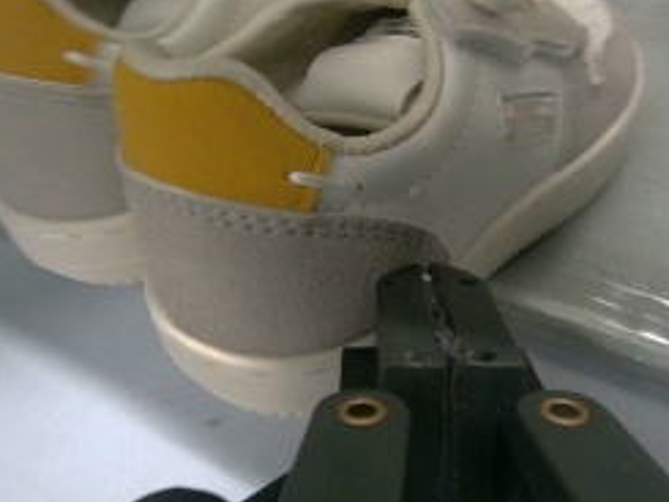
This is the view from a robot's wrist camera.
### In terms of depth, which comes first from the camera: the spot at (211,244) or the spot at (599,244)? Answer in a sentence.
Weighing the spot at (211,244) against the spot at (599,244) for camera distance, the nearer is the spot at (211,244).

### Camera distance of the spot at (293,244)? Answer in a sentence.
The spot at (293,244) appears at a camera distance of 10.4 cm.

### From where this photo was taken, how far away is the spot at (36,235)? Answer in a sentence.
In this image, the depth of the spot at (36,235) is roughly 14.5 cm.

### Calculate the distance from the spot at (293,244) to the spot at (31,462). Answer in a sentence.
The segment joining the spot at (293,244) and the spot at (31,462) has a length of 9.7 cm.

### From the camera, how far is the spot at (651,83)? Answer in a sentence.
The camera sees the spot at (651,83) at a depth of 18.7 cm.

